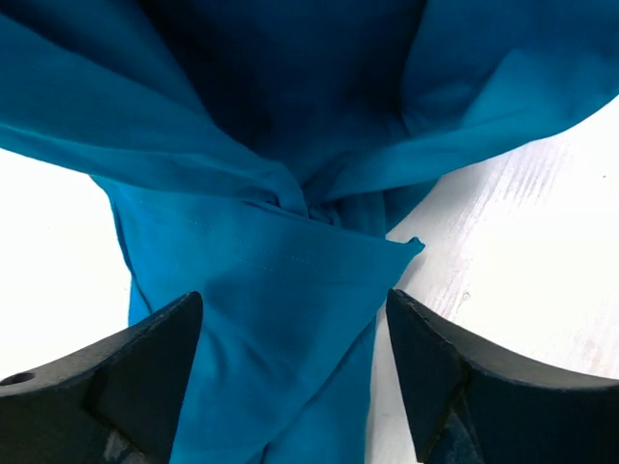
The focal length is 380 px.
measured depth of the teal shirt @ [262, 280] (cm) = 15.0
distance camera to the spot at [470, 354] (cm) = 8.5
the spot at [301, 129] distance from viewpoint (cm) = 19.9
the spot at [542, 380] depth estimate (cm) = 6.5
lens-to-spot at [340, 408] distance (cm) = 17.5
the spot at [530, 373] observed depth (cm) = 7.1
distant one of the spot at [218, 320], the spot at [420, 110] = spot at [420, 110]
